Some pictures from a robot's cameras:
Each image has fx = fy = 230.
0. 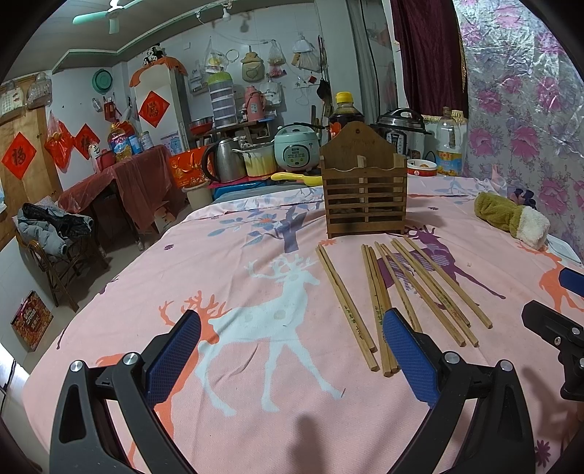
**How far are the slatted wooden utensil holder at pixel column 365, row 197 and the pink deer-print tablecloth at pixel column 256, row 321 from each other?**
around 25.7 centimetres

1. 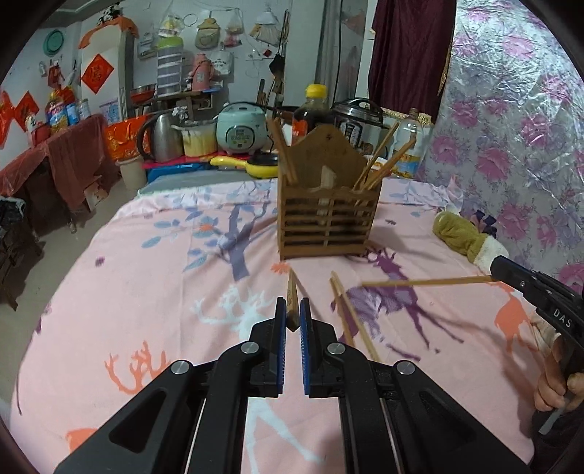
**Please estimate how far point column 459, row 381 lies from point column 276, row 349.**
around 25.8 centimetres

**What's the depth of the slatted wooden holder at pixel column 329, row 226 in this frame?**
around 32.7 centimetres

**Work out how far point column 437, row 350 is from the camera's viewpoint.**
around 21.7 centimetres

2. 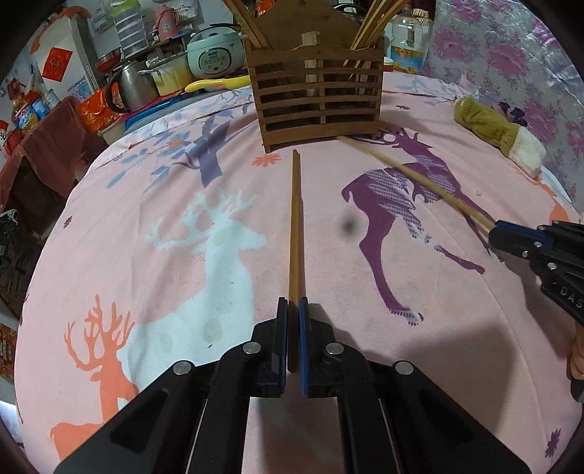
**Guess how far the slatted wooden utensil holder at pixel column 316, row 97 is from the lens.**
around 19.6 centimetres

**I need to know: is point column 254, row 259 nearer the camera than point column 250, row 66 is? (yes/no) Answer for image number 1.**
yes

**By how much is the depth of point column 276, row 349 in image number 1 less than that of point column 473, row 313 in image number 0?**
10.1 centimetres

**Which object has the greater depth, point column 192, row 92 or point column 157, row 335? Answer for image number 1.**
point column 192, row 92

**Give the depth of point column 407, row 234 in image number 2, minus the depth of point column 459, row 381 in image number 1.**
-2.5 centimetres

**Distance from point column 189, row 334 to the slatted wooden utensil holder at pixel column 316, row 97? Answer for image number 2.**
around 24.1 centimetres

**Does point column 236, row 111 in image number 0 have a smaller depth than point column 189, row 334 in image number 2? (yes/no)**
no

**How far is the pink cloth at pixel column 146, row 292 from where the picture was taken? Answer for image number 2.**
around 13.9 centimetres

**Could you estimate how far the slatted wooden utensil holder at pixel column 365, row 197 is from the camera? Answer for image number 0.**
around 35.0 centimetres

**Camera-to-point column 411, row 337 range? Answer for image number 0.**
around 8.2 centimetres

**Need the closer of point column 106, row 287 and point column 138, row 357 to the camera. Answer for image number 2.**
point column 138, row 357

